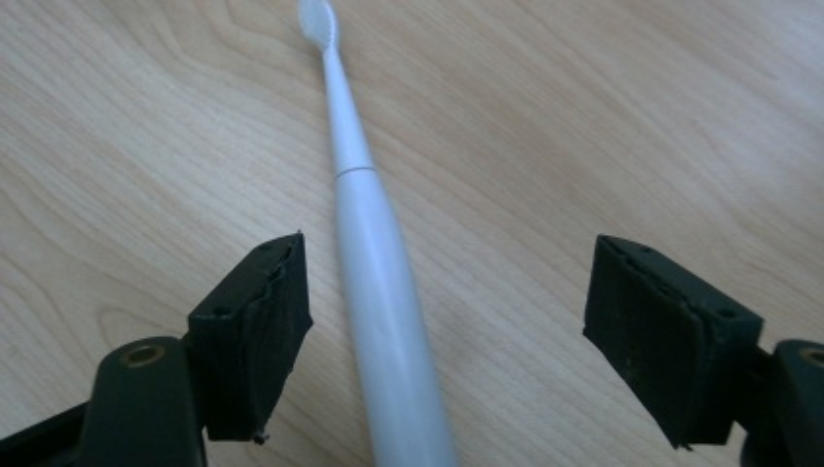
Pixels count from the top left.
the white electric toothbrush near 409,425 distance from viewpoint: 0.129 m
